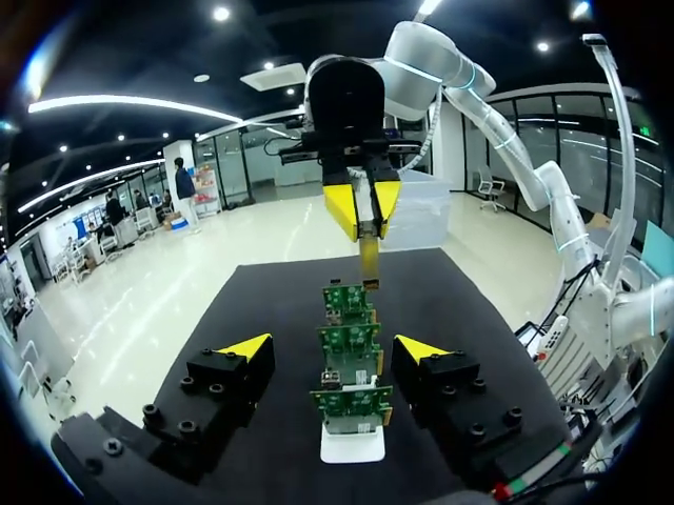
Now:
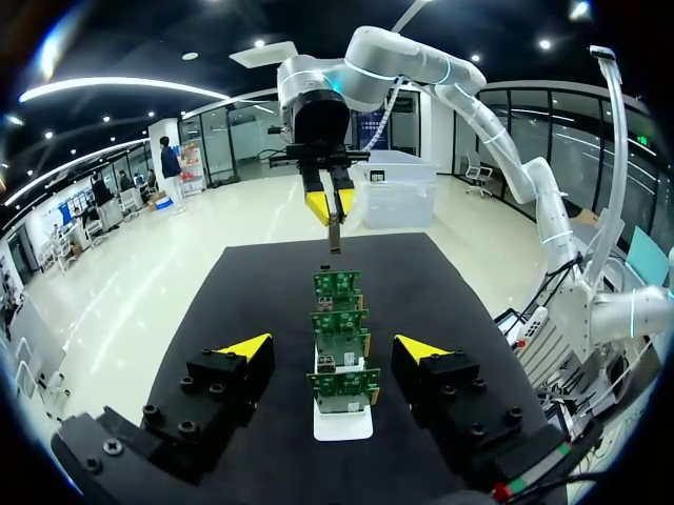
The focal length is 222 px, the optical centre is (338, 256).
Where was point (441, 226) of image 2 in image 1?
[455, 243]
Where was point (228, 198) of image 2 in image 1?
[243, 220]
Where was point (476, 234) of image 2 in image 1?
[491, 249]
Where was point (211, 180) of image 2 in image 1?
[226, 202]
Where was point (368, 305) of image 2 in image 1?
[380, 320]
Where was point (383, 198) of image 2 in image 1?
[398, 217]
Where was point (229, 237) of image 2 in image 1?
[243, 257]
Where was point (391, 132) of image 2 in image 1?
hidden
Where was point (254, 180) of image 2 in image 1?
[269, 202]
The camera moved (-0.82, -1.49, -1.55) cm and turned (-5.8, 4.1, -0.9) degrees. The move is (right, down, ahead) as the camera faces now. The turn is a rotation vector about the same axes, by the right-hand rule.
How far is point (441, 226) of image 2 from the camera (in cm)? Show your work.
Match in image 1: (455, 243)
Lens distortion: too large to triangulate
Estimated depth ~ 263.7 cm
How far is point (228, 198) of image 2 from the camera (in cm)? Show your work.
Match in image 1: (243, 220)
Lens distortion: too large to triangulate
Estimated depth ~ 418.4 cm
